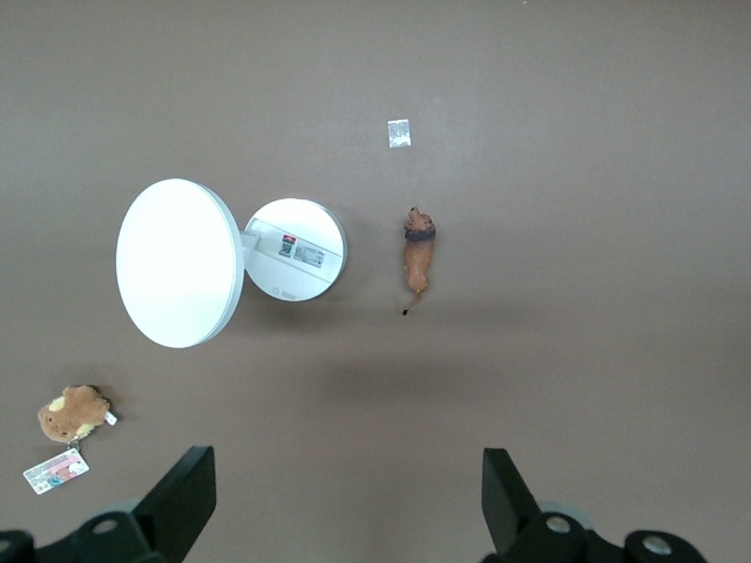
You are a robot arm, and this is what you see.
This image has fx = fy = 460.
Q: what's the side-to-side gap from the fingers to the white round-based stand @ column 183, row 258
(in millimeters) Roughly is fine.
A: 125 millimeters to the left
Q: Would a 300 millimeters advance of the TCP along its approach vector fall short of the white round-based stand @ column 183, row 258? Write 1 for yes and 0 for no.
A: 0
Q: What vertical correction in the tool frame aligns the tool tip with the white round-based stand @ column 183, row 258 in millimeters? Roughly is fine.
A: 68 millimeters up
